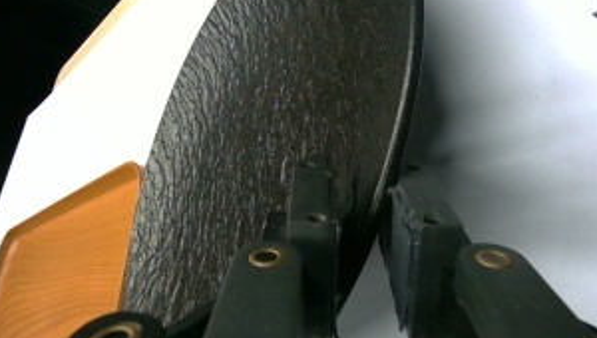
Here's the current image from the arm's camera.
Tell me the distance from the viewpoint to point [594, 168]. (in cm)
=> 10.2 cm.
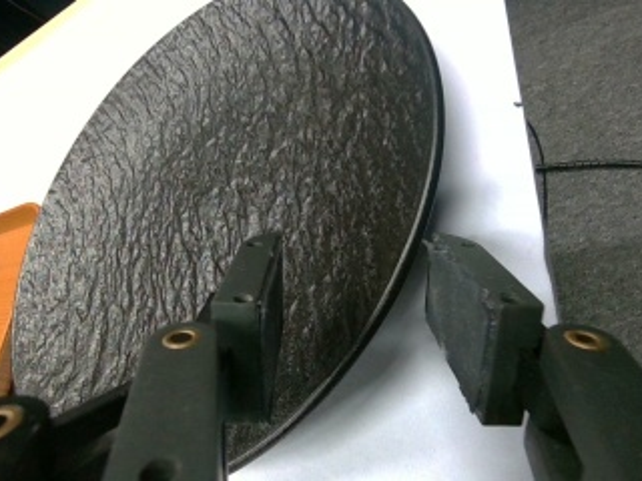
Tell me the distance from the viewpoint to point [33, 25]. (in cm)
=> 127.8 cm.
